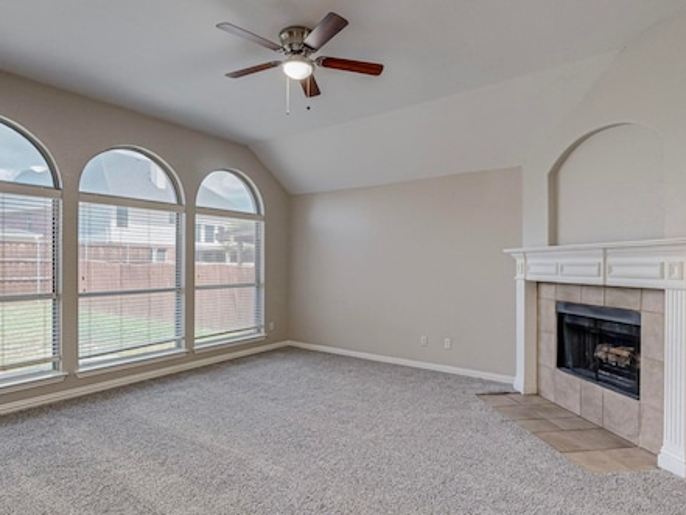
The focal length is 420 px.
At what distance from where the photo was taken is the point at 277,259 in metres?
6.51

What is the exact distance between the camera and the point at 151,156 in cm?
478

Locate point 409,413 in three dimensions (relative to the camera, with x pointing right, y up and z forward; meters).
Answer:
(0.58, -1.38, 3.80)

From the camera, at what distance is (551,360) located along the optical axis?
427 cm

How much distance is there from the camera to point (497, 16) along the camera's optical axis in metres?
2.98

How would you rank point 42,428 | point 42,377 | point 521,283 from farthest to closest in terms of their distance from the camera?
point 521,283 → point 42,377 → point 42,428

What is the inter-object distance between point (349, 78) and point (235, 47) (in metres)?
1.08

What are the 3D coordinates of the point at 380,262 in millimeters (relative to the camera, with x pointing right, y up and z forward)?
(484, -68, 5865)

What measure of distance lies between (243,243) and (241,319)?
112 cm

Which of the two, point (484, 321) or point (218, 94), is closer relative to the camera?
point (218, 94)

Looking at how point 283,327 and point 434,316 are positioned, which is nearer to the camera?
point 434,316

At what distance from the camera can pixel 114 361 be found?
4329 mm

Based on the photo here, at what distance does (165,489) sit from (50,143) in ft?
10.9

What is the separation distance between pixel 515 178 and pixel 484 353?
2.00 metres

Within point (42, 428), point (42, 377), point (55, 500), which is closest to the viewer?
point (55, 500)

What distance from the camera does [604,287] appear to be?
3.65m

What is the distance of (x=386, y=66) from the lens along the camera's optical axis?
11.9 ft

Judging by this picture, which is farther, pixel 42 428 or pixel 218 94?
pixel 218 94

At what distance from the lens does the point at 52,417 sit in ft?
11.0

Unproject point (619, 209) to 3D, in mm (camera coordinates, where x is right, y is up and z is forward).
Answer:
(2233, 390, 3667)

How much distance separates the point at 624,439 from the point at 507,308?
5.65ft

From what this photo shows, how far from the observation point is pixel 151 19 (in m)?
2.81

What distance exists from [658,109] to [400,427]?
3.02 metres
